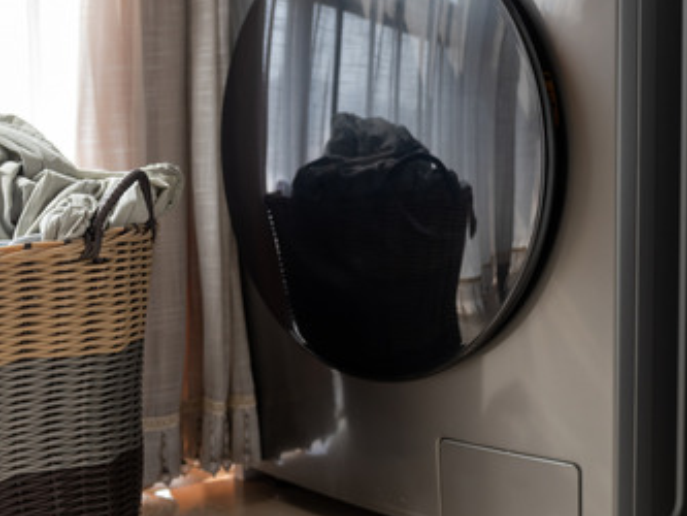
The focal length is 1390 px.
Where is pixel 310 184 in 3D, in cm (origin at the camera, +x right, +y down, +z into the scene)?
(-4, -9, 176)

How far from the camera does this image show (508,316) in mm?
1587

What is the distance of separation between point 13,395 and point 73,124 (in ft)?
1.56

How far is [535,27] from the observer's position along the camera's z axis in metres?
1.52

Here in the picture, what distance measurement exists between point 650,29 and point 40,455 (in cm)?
82

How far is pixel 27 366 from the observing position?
1527 mm

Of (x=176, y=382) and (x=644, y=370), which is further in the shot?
(x=176, y=382)

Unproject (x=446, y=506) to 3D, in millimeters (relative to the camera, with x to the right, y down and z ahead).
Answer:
(126, 304, 1722)

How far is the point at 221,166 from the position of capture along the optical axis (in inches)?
75.4

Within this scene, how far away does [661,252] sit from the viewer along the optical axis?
61.0 inches

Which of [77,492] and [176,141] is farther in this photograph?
[176,141]

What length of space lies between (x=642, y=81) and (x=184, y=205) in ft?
2.41

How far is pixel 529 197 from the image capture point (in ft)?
5.00

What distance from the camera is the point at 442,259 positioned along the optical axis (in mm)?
1617

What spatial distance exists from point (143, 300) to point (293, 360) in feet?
1.03

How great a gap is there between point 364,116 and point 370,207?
11 centimetres

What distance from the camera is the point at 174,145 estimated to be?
1.95 m

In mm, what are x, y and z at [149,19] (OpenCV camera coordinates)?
(-269, -330, 1910)

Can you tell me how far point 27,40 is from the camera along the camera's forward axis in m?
1.84

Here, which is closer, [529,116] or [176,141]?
[529,116]

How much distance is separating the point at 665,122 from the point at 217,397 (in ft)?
2.47
